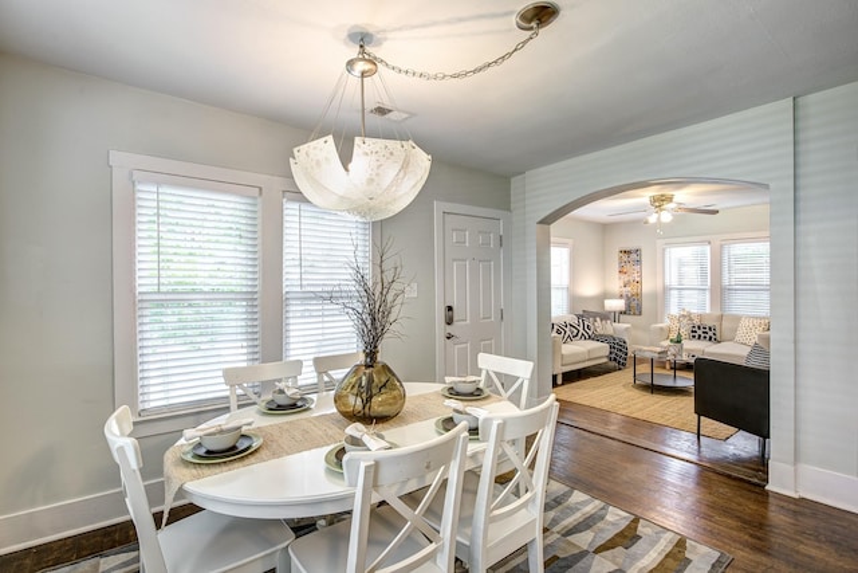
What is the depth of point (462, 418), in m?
1.803
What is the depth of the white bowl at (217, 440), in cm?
156.7
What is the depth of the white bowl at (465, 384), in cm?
234.8
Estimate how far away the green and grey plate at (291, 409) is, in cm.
214.1
